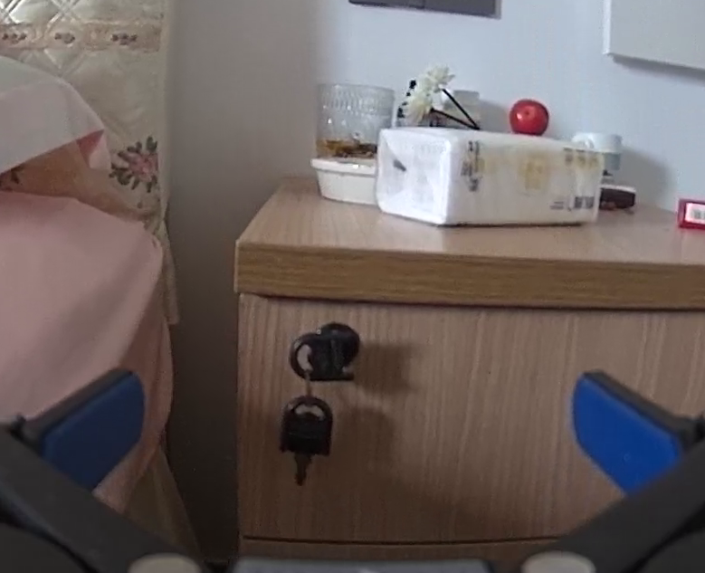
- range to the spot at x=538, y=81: 28.7 in
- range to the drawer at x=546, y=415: 13.4 in
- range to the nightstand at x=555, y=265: 12.2 in
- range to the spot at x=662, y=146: 29.8 in
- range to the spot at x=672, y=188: 30.3 in
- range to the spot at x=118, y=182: 23.5 in
